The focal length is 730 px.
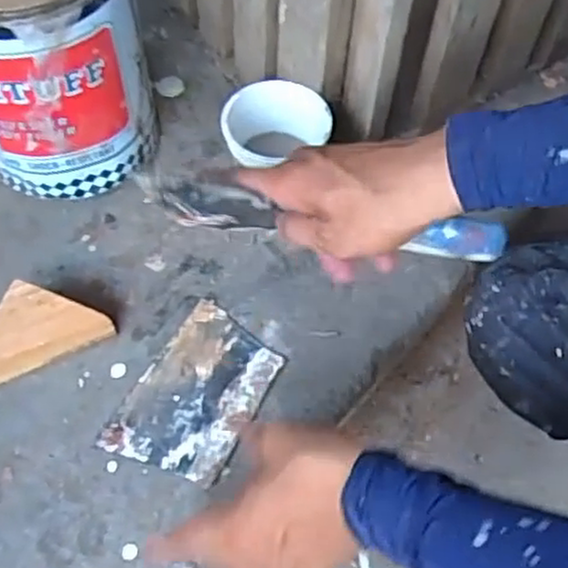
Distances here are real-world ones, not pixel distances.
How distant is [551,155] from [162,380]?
1.156ft

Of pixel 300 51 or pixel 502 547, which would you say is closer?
pixel 502 547

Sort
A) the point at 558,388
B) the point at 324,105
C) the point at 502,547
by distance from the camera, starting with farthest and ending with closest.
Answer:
the point at 324,105, the point at 558,388, the point at 502,547

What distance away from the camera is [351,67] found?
64.1 cm

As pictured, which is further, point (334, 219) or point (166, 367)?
point (166, 367)

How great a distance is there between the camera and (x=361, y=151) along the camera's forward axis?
0.43 meters

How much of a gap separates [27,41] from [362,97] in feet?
0.95

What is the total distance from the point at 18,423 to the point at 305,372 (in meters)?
0.23

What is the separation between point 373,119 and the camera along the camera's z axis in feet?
2.19

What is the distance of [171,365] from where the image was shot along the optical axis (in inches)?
23.53

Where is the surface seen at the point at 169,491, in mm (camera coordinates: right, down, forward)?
(-86, 157, 557)

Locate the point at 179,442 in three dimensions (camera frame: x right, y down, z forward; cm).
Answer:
(-8.1, 12.3, 57.3)

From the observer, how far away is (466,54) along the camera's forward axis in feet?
2.12

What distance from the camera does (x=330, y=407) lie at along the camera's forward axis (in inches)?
23.20

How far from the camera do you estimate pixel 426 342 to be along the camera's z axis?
0.69 metres

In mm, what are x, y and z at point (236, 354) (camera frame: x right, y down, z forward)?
(-39, 58, 605)

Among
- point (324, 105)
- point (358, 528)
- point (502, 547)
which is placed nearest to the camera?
point (502, 547)

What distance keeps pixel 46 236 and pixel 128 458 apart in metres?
0.22

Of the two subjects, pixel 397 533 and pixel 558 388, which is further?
pixel 558 388

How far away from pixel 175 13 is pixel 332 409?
0.47 meters

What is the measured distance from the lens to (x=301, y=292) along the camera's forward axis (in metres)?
0.63

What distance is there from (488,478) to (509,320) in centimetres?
20.6

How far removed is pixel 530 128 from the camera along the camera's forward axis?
382 mm
